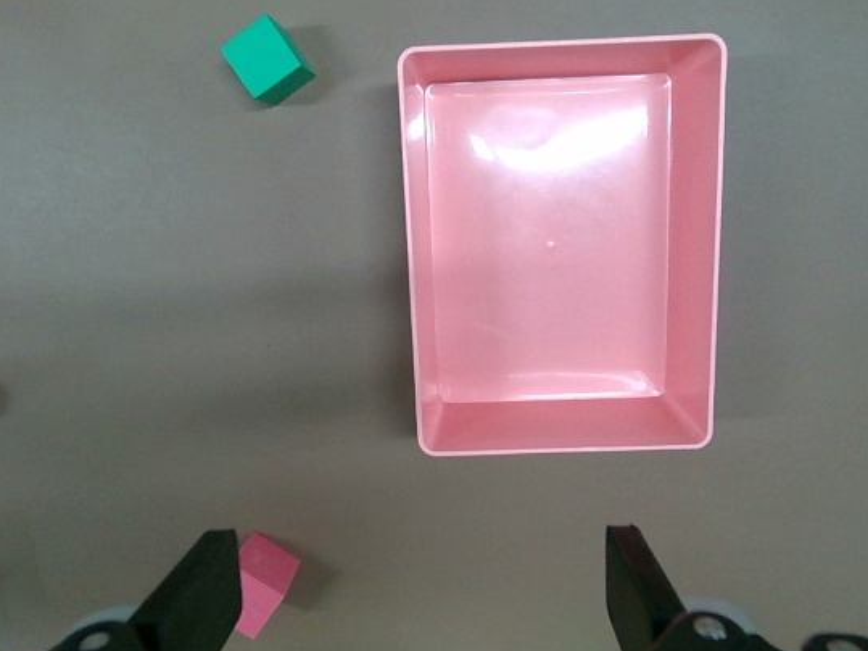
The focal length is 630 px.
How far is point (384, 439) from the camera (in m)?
0.620
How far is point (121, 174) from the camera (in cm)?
57.5
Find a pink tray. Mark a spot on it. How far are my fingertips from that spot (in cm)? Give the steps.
Where the fingertips would meet: pixel (423, 535), depth ≈ 16.4 cm
Pink tray: pixel (694, 242), depth ≈ 51.2 cm
Forward = object depth - fingertip depth = 51.2 - 16.4 = 34.8 cm
Right of the fingertips ≈ 20.1 cm
Down from the fingertips ≈ -11.4 cm
Distance = √(forward² + right² + down²) = √(34.8² + 20.1² + (-11.4)²) = 41.8 cm
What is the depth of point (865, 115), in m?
0.544
